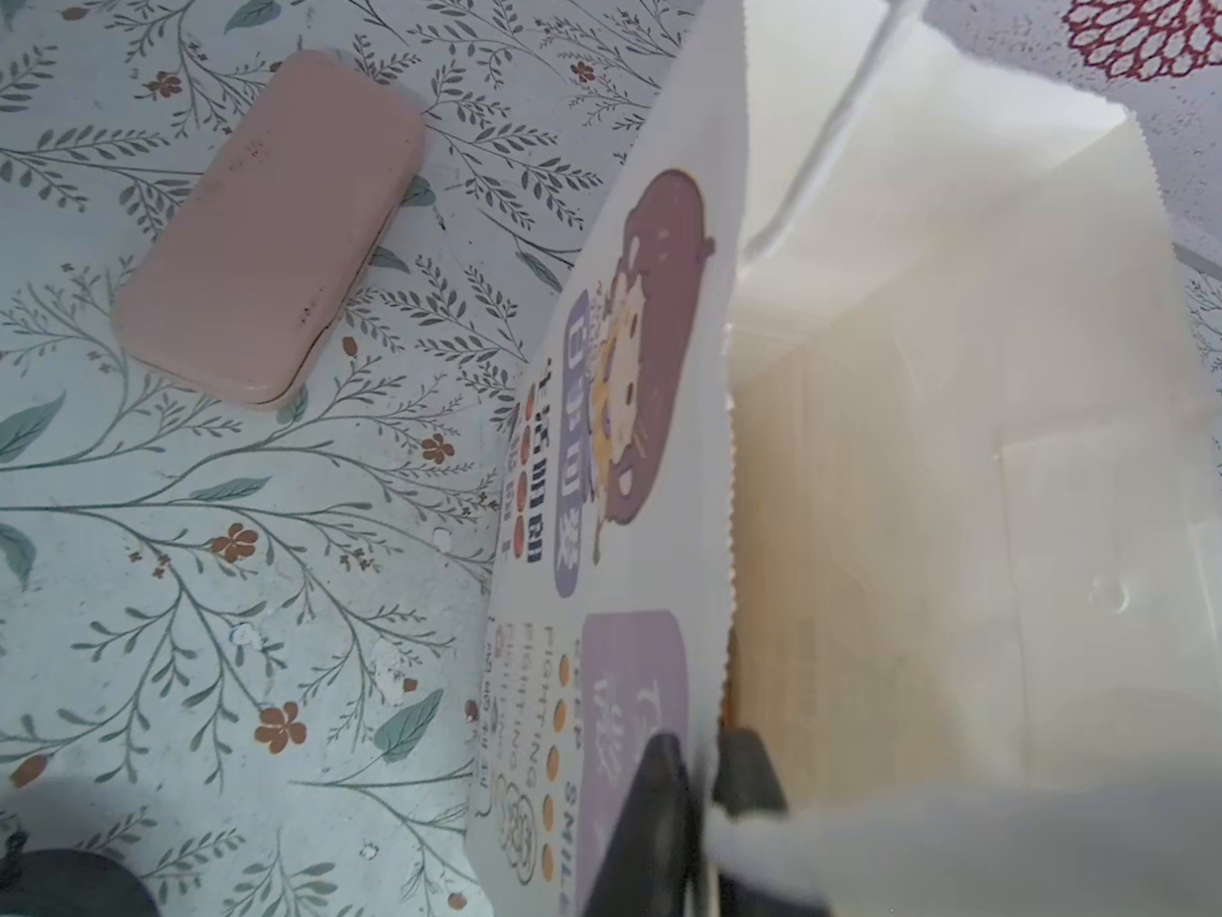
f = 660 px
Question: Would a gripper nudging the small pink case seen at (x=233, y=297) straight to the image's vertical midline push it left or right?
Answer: right

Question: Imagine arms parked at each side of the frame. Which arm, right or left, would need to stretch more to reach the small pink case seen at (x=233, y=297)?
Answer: right

